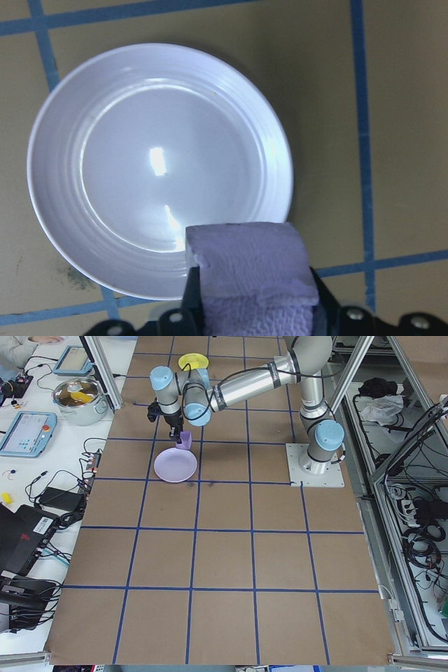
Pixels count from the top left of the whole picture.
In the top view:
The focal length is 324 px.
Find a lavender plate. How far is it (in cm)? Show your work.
Pixel: (159, 168)
Edge pixels: (50, 241), (255, 87)
Apparent span = √((255 - 50)² + (241 - 87)²) = 256 px
Actual span ≈ 19.4 cm
Depth = focal length · actual span / apparent span = 324 · 19.4 / 256 = 24.6 cm
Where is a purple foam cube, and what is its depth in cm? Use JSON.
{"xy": [250, 276], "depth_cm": 13.6}
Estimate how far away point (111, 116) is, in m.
0.251
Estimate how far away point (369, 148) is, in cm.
27.3
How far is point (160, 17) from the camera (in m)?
0.243
